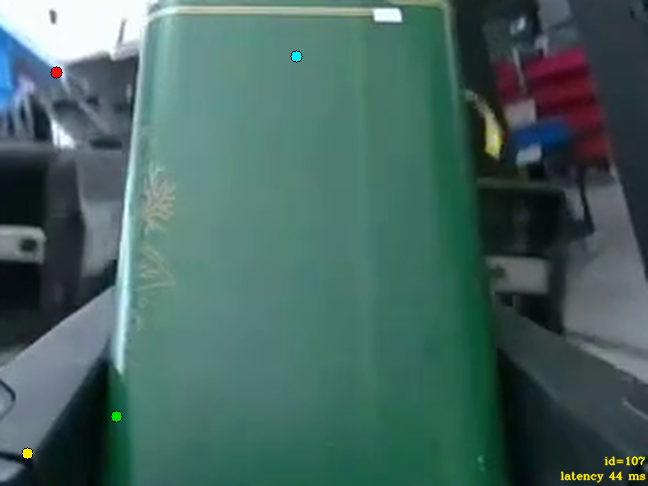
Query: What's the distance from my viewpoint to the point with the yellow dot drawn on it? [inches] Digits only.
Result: 2.4
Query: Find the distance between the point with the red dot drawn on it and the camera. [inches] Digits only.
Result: 54.3
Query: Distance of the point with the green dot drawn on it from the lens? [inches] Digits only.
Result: 3.1
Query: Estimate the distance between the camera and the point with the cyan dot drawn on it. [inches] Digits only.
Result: 3.6
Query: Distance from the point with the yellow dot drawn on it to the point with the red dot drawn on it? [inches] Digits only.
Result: 57.6
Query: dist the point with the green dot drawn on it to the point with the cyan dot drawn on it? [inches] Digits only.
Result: 1.9
